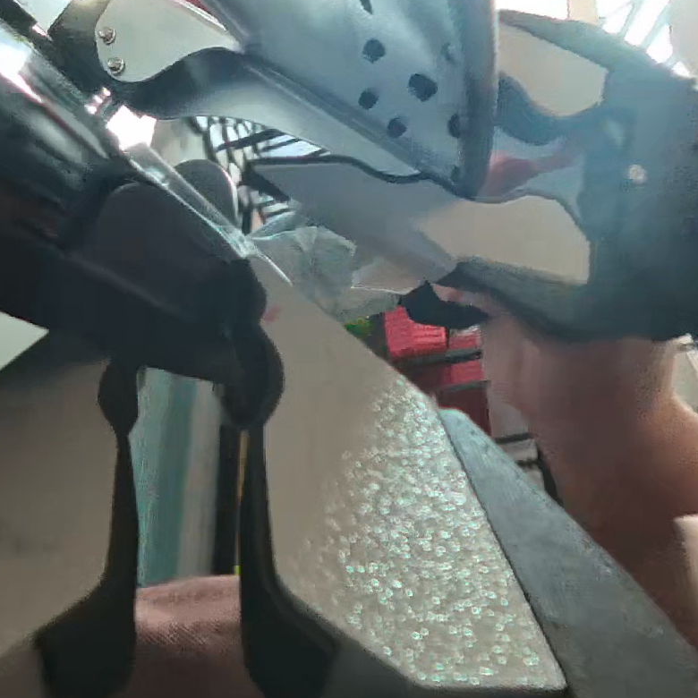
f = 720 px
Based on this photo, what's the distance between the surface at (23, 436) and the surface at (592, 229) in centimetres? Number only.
19.0
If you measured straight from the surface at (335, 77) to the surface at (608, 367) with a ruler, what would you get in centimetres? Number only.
16.7
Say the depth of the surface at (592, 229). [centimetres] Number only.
23.3
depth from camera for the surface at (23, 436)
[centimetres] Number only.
8.4
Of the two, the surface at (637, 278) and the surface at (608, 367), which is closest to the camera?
surface at (637, 278)
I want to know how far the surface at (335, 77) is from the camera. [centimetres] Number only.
16.9
